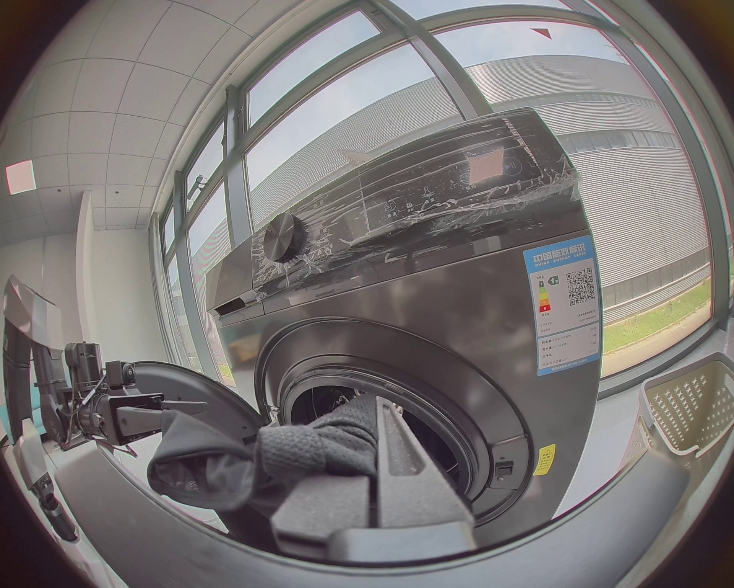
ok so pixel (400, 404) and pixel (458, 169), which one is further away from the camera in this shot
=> pixel (400, 404)
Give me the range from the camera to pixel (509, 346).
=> 14.5 cm
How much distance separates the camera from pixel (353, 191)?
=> 18.5 cm
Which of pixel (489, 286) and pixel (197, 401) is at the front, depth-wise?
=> pixel (489, 286)
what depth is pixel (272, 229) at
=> 22.3 cm
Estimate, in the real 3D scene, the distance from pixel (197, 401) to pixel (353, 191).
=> 41.1 cm
